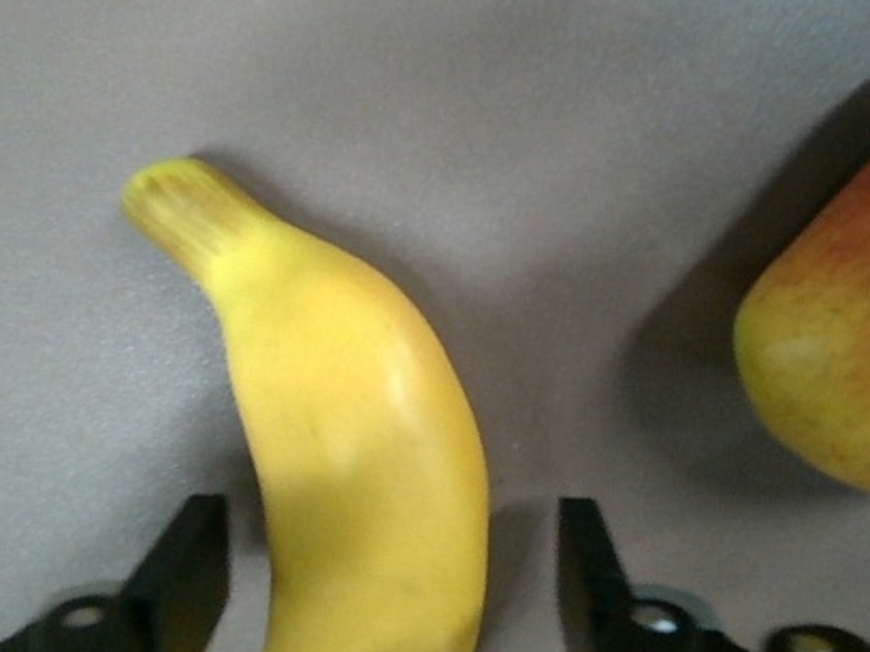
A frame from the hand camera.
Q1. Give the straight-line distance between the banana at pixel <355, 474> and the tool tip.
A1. Something like 0.041 m.

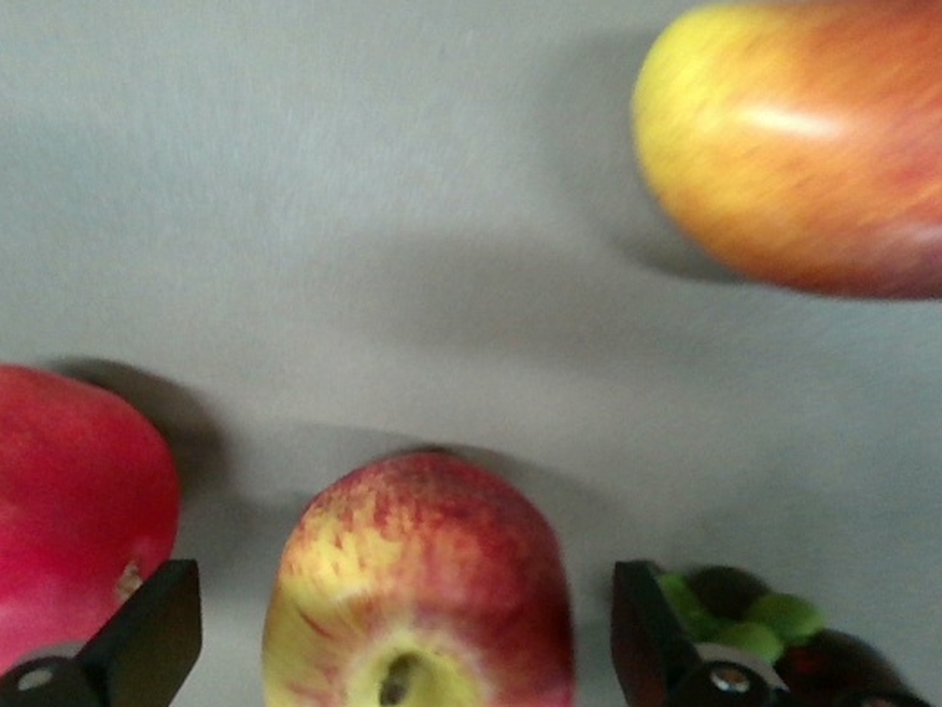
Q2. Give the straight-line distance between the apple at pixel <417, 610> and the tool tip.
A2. Something like 0.034 m.

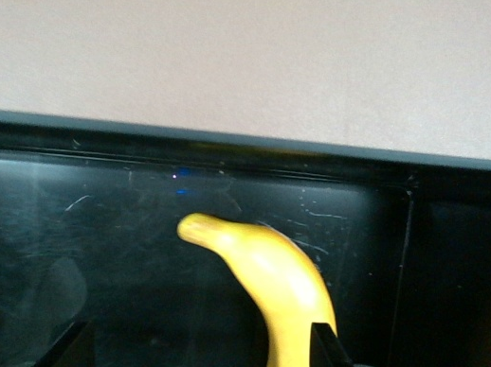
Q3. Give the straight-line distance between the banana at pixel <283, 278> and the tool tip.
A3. Something like 0.057 m.

